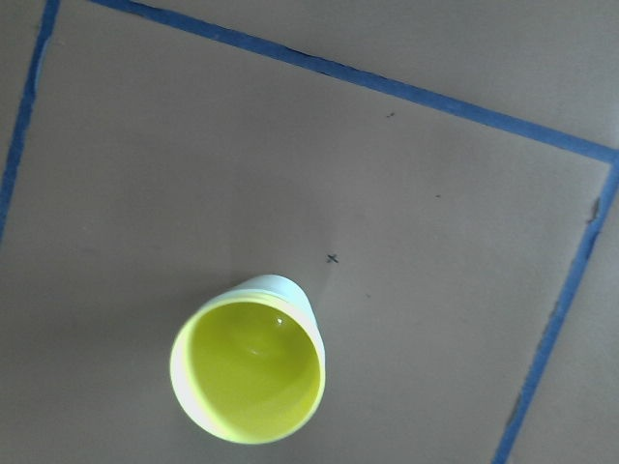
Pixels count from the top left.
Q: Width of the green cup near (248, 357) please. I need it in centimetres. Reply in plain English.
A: The real width of the green cup near (248, 357) is roughly 8.2 centimetres.
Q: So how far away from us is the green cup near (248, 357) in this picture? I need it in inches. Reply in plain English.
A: The green cup near (248, 357) appears at a camera distance of 12.1 inches.
